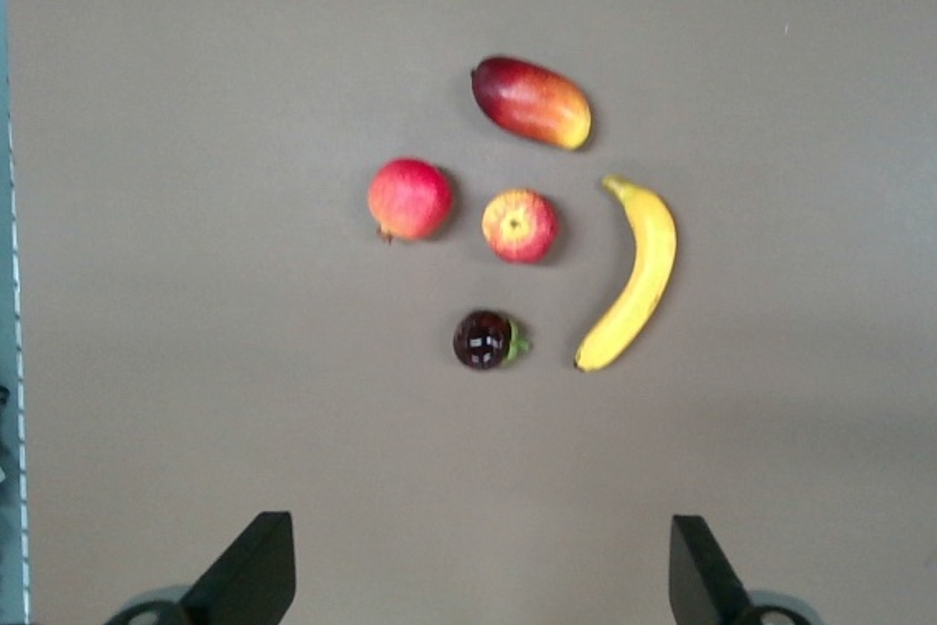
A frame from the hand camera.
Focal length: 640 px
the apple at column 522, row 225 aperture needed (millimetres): 69
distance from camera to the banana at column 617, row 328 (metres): 0.60
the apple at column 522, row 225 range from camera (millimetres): 587
